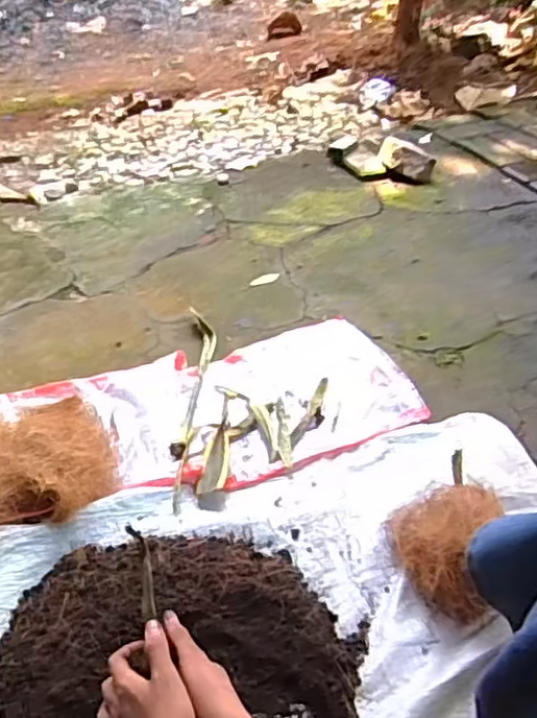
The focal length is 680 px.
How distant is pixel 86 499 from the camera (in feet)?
2.921

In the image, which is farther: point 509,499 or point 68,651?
point 509,499

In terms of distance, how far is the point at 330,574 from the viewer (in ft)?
2.859

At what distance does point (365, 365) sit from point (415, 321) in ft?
0.769

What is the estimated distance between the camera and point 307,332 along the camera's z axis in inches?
51.31

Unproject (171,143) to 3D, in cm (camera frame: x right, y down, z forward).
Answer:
(-33.1, -72.1, 228.0)

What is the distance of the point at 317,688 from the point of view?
0.739 m

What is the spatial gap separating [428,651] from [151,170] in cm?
169.2

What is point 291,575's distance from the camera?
0.851 metres

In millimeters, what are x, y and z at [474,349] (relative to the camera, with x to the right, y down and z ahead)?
(372, -17, 1305)

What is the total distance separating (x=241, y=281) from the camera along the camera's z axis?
1.504m

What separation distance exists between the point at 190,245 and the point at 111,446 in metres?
0.751

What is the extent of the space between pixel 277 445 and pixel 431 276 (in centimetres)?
66.2

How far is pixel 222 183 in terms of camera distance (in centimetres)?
198.6

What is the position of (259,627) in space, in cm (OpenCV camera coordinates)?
(-1.2, 31.2, 78.2)

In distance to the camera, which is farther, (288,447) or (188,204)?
(188,204)

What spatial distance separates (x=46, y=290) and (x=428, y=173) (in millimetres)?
1096

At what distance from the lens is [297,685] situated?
0.743 metres

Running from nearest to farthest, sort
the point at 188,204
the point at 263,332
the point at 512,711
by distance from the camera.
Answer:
the point at 512,711, the point at 263,332, the point at 188,204

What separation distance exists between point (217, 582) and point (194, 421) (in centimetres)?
33.9

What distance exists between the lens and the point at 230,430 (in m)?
1.060

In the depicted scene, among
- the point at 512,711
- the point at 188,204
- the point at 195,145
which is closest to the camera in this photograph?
the point at 512,711

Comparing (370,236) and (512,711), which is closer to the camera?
(512,711)
